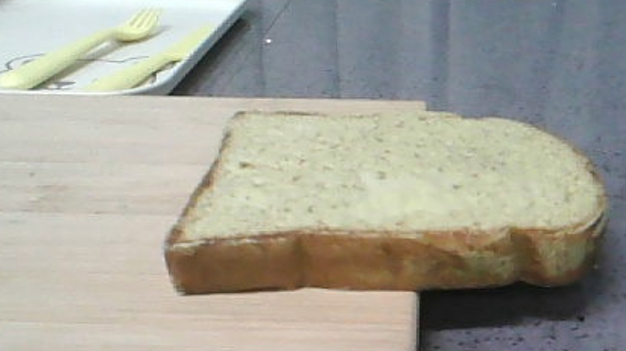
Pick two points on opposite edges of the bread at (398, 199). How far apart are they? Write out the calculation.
Real size ~ 14.0 cm
Edge pixels: (191, 203), (606, 197)
Size in the image = sqrt((606 - 191)**2 + (203 - 197)**2) = 415 px
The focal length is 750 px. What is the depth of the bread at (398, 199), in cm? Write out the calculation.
Distance from the camera = focal length * real size / size in the image = 750 * 14.0 / 415 = 25.3 cm
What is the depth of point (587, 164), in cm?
28.1
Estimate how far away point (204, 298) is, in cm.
23.2
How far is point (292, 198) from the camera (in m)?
0.252
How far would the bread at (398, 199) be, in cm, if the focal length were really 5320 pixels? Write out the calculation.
Distance from the camera = focal length * real size / size in the image = 5320 * 14.0 / 415 = 179.5 cm
